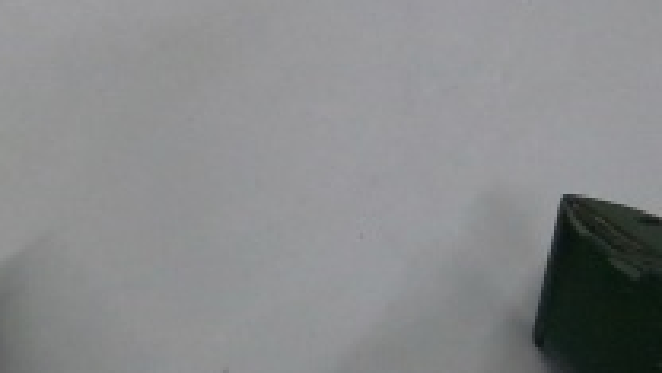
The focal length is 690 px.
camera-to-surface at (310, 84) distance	111 millimeters
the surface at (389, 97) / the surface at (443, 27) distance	19 millimeters
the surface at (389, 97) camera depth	113 millimeters
